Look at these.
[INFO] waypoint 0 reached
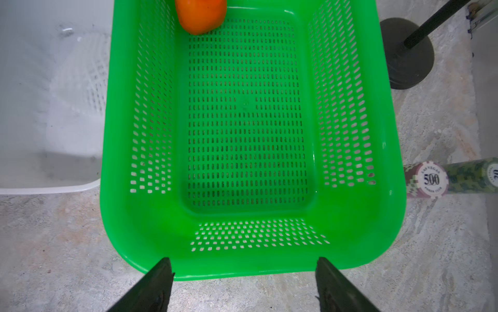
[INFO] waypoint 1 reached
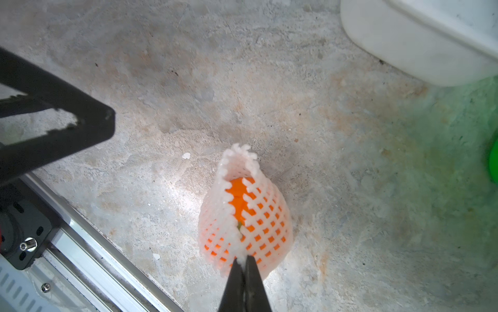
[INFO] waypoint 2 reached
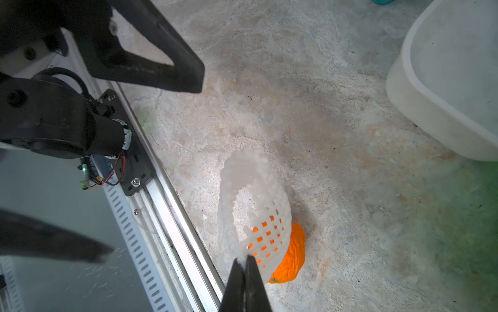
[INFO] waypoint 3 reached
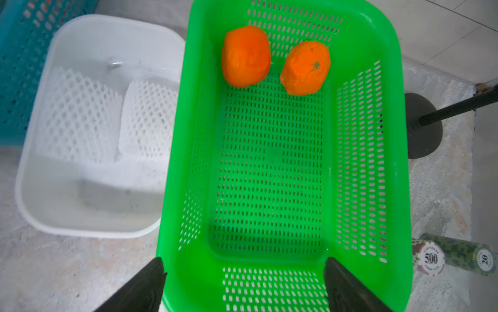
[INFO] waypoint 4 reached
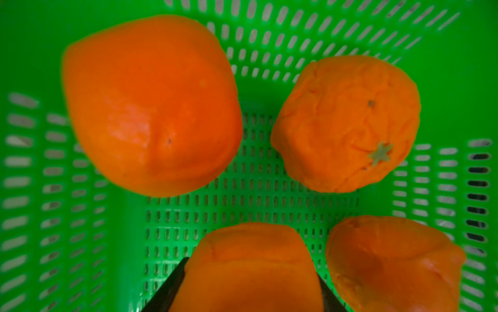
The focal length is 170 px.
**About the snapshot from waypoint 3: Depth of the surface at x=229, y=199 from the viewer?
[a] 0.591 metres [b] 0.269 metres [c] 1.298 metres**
[b]

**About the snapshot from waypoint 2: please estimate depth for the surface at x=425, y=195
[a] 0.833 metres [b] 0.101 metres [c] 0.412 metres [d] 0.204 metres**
[d]

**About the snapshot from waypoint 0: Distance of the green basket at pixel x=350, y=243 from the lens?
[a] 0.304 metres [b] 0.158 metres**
[b]

